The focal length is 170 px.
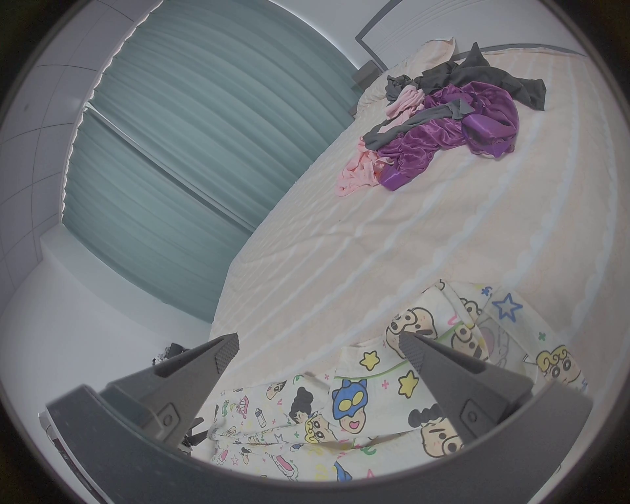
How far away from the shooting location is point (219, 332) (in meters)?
0.65

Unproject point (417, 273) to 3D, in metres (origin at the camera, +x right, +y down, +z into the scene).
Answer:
(0.125, 0.025, 0.186)

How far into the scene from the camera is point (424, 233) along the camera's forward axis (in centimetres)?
20.5

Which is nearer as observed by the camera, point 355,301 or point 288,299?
point 355,301

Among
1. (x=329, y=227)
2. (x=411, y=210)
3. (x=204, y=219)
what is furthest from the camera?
(x=204, y=219)

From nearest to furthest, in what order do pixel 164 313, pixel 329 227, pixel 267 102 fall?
pixel 329 227, pixel 267 102, pixel 164 313

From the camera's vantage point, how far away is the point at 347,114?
49.37 inches

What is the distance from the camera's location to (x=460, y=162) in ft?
0.67

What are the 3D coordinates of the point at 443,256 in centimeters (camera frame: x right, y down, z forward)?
(15.0, 0.5, 17.0)

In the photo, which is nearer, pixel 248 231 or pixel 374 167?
pixel 374 167

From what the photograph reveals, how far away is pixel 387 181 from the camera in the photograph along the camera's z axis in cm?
29.3

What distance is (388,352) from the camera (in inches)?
5.92

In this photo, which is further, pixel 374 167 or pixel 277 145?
pixel 277 145

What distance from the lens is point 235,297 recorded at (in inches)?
28.60

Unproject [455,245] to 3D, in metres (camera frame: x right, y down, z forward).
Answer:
(0.165, -0.008, 0.163)

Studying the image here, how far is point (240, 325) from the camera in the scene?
0.50 metres

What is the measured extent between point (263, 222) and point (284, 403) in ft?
3.74

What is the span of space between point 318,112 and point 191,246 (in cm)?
177.0

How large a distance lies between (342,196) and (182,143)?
1.52 m

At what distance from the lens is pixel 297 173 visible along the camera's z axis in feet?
4.63

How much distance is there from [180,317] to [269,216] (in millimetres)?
1949

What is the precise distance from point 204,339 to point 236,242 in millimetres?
1455

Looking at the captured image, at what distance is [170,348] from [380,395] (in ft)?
7.99
